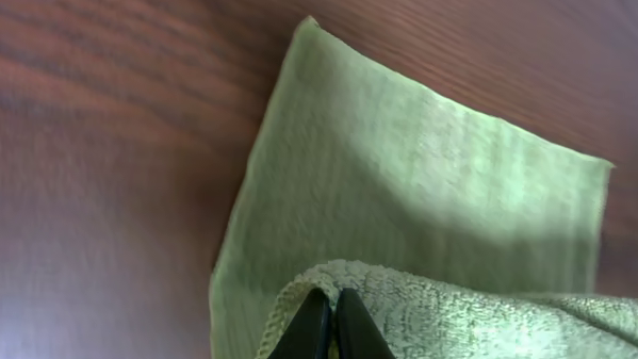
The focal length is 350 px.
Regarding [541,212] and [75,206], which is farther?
[541,212]

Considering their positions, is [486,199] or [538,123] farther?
[538,123]

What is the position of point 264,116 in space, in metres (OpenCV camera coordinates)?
(-0.028, -0.032, 0.180)

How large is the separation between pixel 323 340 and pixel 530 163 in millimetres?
263

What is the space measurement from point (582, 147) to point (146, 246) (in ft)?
1.151

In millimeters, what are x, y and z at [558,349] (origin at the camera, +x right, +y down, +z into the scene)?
(141, 100, 195)

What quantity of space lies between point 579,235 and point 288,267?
0.873ft

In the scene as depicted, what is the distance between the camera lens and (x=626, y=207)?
32.7 cm

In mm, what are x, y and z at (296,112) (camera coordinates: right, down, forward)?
(-12, -36, 188)

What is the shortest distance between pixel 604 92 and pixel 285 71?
328 millimetres

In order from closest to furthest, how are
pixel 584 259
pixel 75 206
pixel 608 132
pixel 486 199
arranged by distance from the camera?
1. pixel 75 206
2. pixel 486 199
3. pixel 584 259
4. pixel 608 132

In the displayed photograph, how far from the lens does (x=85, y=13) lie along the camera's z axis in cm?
15.1

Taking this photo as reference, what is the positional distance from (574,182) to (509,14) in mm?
153

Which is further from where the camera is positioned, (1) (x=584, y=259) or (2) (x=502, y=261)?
(1) (x=584, y=259)

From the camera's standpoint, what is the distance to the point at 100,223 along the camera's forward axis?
0.147 meters

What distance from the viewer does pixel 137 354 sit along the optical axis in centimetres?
14.8

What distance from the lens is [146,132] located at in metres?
0.157

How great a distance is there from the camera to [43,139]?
141 mm

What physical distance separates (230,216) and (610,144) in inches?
14.35

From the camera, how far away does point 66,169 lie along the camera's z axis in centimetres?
14.3

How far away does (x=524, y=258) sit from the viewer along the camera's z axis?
25.6 cm

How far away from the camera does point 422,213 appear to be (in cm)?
21.7

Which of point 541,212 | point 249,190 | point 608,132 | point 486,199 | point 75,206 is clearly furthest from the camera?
point 608,132
